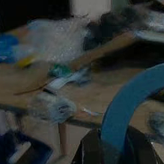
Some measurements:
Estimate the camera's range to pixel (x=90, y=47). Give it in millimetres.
The depth is 615 mm.
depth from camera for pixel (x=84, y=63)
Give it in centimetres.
It's 55 cm away.
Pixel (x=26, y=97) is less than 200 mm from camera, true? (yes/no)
No
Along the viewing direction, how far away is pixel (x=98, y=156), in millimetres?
The camera is 81 mm from pixel (x=98, y=156).
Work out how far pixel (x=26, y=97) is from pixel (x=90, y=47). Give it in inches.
Close to 8 in.
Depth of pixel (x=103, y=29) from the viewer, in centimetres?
I'd estimate 62 cm.
